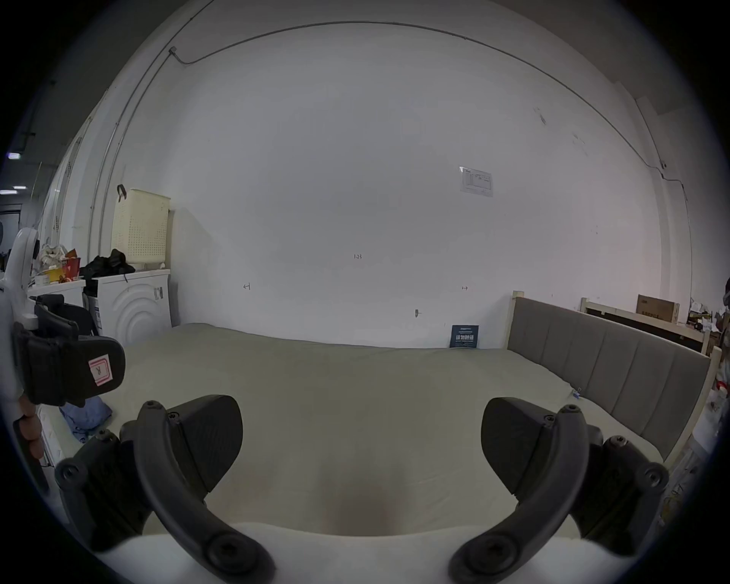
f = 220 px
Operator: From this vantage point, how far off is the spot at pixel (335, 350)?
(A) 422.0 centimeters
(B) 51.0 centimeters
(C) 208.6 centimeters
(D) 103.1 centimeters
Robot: D
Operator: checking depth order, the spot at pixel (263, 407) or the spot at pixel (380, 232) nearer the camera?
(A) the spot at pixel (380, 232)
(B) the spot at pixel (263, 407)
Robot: B
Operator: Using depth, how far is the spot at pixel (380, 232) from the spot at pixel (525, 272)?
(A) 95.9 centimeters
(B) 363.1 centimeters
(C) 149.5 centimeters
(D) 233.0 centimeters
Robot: A
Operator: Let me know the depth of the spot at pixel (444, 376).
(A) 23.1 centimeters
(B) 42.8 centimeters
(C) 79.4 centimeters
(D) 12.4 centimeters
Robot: C
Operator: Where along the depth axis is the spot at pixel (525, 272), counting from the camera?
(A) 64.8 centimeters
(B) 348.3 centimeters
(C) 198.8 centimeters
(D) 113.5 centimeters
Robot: D
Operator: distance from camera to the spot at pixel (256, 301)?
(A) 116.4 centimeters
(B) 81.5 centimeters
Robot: A
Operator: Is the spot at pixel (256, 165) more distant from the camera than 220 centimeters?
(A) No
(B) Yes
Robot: A
